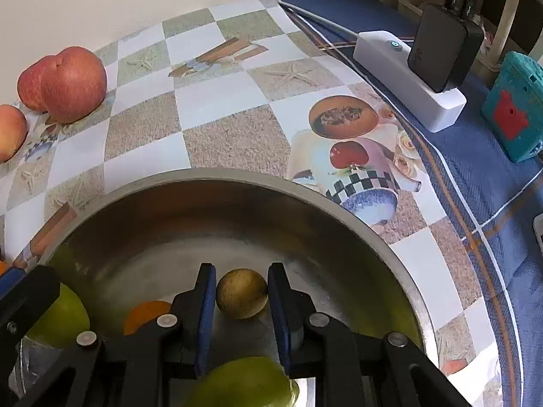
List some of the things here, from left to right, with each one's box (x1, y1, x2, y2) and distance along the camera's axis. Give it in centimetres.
green round fruit: [27, 283, 90, 348], 10.6 cm
orange fruit: [124, 301, 171, 335], 11.5 cm
white power strip: [354, 31, 466, 132], 18.1 cm

